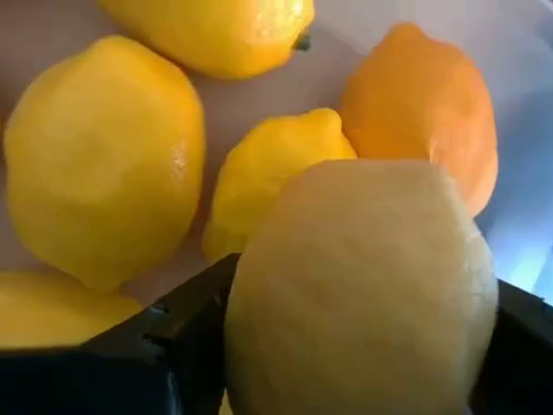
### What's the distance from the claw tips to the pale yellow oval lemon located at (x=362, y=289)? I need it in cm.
Approximately 4.3 cm

